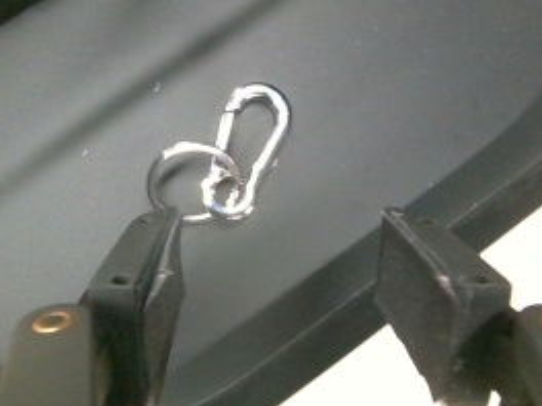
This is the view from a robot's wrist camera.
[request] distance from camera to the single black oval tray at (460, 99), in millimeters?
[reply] 174 millimeters
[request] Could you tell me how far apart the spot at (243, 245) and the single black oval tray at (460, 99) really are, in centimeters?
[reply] 9.9 centimeters
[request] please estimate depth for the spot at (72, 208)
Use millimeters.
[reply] 145 millimeters
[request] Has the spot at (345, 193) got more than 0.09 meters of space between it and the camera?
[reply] yes
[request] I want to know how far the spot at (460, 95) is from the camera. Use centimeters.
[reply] 17.4 centimeters
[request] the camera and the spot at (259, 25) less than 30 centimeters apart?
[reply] yes
